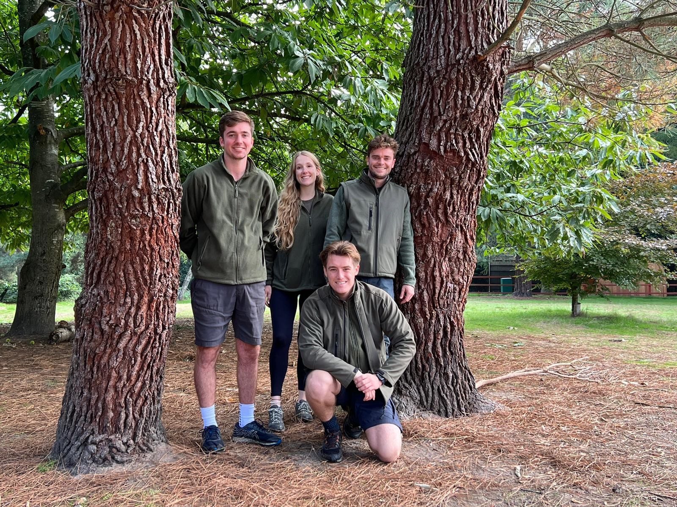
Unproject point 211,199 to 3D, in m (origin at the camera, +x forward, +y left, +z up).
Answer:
(3.02, 0.73, 0.31)

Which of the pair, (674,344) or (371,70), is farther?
(674,344)

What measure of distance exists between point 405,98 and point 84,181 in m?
5.30

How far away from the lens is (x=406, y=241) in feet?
11.8

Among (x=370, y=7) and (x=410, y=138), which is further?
(x=370, y=7)

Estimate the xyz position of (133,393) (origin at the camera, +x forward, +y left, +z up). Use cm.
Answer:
(283, 111, -76)

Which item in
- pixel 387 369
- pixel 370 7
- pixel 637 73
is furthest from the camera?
pixel 370 7

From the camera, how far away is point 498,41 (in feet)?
11.3

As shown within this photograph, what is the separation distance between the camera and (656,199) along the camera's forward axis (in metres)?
12.5

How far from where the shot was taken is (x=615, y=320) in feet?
37.9

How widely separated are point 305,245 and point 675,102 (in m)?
3.95

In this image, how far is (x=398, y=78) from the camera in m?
5.81

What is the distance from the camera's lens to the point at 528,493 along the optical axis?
253 centimetres

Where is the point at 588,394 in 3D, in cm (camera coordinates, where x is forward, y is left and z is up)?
(439, -210, -118)

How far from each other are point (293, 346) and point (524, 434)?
501 cm

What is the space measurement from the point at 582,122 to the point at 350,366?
508 cm

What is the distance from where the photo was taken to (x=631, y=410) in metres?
3.91

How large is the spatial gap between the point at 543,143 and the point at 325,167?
3.07 meters

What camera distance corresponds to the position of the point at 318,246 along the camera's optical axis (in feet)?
12.0

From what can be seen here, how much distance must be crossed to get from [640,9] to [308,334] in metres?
3.79

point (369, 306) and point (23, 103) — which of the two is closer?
point (369, 306)

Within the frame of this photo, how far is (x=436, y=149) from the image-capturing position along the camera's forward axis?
3723 millimetres

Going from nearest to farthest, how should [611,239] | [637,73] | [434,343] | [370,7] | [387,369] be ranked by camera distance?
[387,369] → [434,343] → [637,73] → [370,7] → [611,239]
